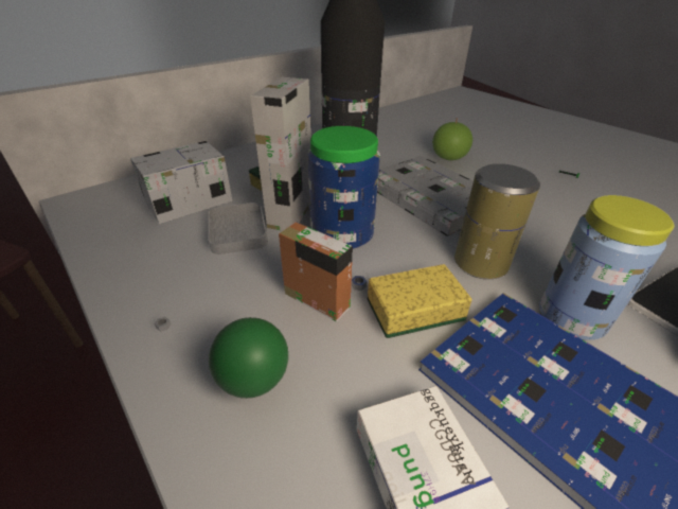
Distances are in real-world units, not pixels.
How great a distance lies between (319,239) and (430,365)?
15.7 cm

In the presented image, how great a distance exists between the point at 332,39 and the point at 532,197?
32.5cm

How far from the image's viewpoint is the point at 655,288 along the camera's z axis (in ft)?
1.43

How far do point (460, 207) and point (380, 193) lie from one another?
0.13 metres

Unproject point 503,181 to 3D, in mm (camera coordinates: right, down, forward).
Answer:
(170, -75, 394)

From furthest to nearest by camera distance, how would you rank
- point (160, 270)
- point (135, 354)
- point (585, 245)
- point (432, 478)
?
point (160, 270)
point (135, 354)
point (585, 245)
point (432, 478)

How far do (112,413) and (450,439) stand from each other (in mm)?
1396

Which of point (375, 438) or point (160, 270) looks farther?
point (160, 270)

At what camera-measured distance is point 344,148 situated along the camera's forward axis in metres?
0.42

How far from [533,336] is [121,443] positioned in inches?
52.61

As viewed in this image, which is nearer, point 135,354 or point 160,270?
point 135,354

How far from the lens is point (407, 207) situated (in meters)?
0.57

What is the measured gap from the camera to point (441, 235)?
528mm

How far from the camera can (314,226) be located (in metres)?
0.50

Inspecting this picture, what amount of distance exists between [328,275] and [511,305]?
19.9 cm

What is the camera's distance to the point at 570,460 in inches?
11.10

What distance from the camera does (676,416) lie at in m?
0.31

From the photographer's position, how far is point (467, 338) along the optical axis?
370mm

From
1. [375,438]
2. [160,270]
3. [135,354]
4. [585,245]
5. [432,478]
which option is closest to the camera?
[432,478]

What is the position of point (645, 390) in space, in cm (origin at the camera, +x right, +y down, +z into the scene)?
(26.3, 11.7, 32.8)

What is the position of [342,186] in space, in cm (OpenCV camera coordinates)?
(0.4, -7.8, 43.6)

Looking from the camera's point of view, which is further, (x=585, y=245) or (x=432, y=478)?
(x=585, y=245)

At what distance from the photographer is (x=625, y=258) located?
12.51 inches
